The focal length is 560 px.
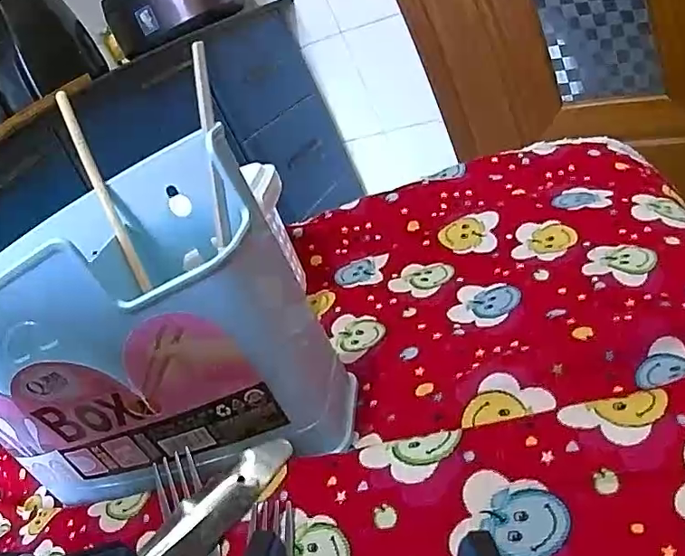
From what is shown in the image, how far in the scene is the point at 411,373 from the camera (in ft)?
0.84

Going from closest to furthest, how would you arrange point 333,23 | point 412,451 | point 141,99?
point 412,451
point 141,99
point 333,23

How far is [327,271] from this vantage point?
381 millimetres

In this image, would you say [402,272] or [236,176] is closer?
[236,176]

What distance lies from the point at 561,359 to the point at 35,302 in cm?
21.1

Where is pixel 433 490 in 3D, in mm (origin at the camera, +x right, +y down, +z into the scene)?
(31, 70, 173)

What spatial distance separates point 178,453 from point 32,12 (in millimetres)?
1071

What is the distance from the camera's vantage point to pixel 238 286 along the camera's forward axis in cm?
19.6

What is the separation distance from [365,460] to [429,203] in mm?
223

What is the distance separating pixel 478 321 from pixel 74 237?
0.663 feet

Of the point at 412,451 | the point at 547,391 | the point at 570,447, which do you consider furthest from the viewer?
the point at 547,391

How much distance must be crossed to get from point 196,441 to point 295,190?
1111 mm

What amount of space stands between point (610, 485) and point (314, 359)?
131mm

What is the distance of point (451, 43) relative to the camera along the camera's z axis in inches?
47.87

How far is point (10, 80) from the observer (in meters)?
0.90

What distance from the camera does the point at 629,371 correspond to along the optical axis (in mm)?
203

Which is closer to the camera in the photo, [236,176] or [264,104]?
[236,176]

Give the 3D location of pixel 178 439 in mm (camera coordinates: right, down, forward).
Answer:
(-72, 67, 225)

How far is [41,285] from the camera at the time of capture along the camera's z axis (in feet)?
0.61

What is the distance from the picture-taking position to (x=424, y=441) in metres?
0.19

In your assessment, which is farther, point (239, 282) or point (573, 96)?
point (573, 96)

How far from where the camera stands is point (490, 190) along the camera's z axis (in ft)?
1.20

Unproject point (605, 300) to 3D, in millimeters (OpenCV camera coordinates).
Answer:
(121, 6, 237)
